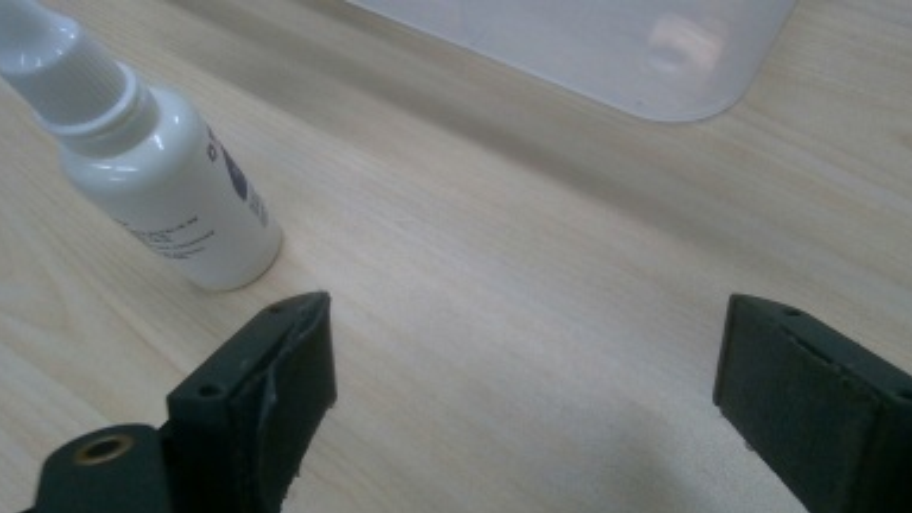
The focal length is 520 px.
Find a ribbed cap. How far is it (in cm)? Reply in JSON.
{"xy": [55, 65], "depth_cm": 8.9}
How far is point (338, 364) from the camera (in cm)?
14.0
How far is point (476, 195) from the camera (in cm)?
16.0
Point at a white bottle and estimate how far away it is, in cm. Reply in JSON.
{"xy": [150, 167], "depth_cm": 10.6}
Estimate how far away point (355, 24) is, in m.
0.201
